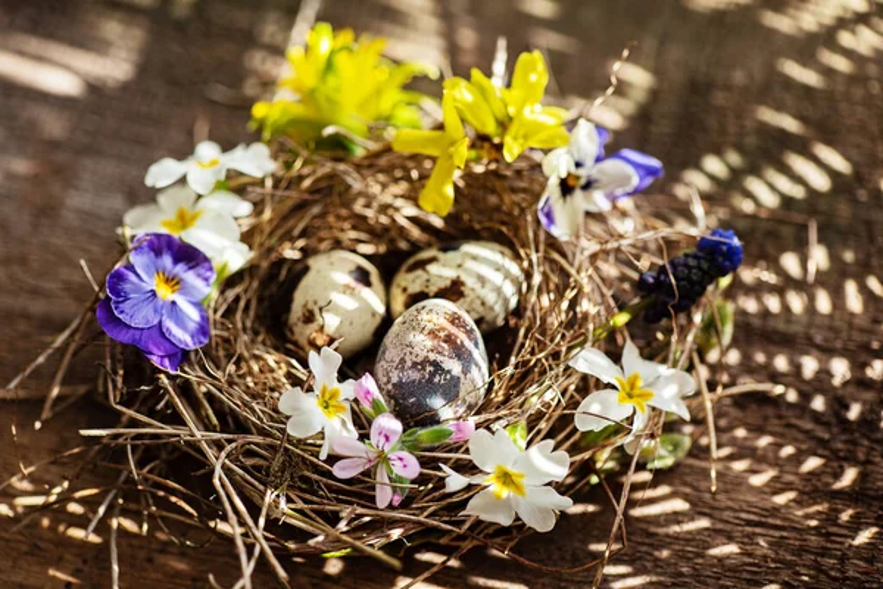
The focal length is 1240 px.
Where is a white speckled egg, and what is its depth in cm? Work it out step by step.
Location: (461, 280)
Opposite edges: (393, 279), (521, 281)
Size in pixels = √((521 - 393)² + (281 - 279)²) = 128 px
Actual size ≈ 3.2 cm
Depth = focal length · actual size / size in pixels = 1240 · 3.2 / 128 = 31.0 cm
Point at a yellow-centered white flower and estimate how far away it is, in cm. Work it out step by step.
Location: (512, 480)
Opposite edges: (442, 464), (571, 501)
Size in pixels = √((571 - 442)² + (501 - 464)²) = 134 px
Actual size ≈ 2.9 cm
Depth = focal length · actual size / size in pixels = 1240 · 2.9 / 134 = 26.8 cm
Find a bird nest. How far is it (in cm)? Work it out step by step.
Location: (267, 364)
Opposite edges: (55, 499), (696, 234)
Size in pixels = √((696 - 55)² + (499 - 234)²) = 694 px
Actual size ≈ 17.0 cm
Depth = focal length · actual size / size in pixels = 1240 · 17.0 / 694 = 30.4 cm
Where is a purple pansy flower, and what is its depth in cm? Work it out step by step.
Location: (159, 299)
Opposite edges: (150, 361), (169, 236)
Size in pixels = √((169 - 150)² + (361 - 236)²) = 126 px
Actual size ≈ 3.0 cm
Depth = focal length · actual size / size in pixels = 1240 · 3.0 / 126 = 29.5 cm
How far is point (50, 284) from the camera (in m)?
0.329
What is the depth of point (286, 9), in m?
0.388
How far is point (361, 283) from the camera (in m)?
0.312
